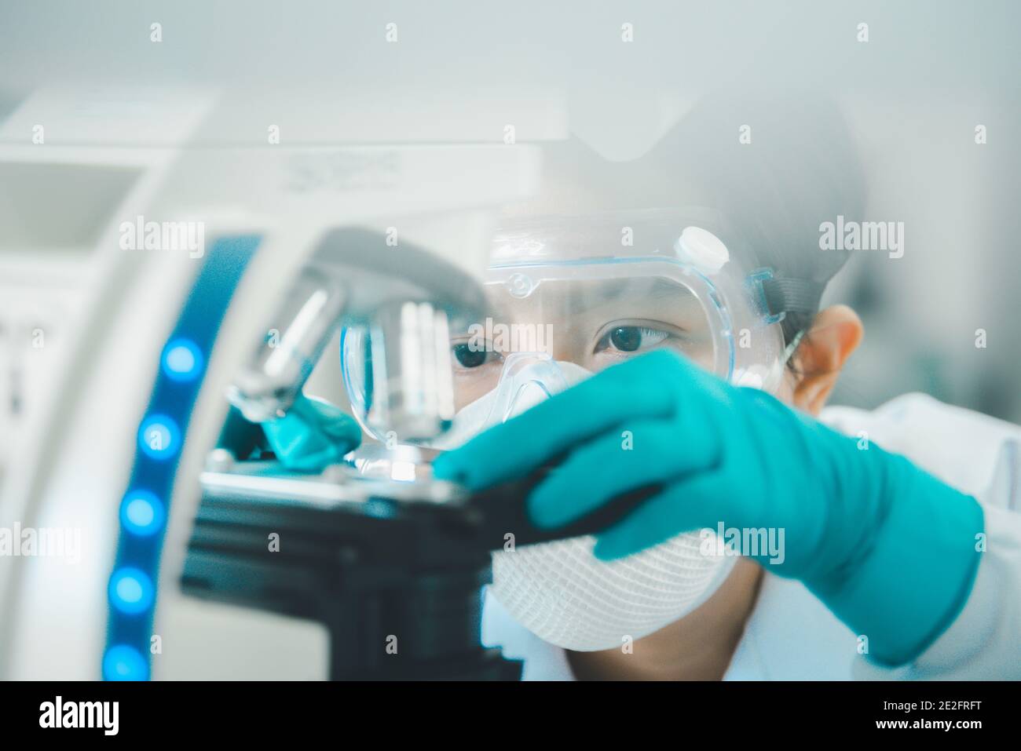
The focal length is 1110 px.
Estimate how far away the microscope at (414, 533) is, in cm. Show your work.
Opposite edges: (433, 254), (228, 605)
Real span: about 12.7 cm
Span in the image = sqrt((433 - 228)^2 + (605 - 254)^2) = 406 px
Depth = focal length * real span / span in the image = 1110 * 12.7 / 406 = 34.7 cm
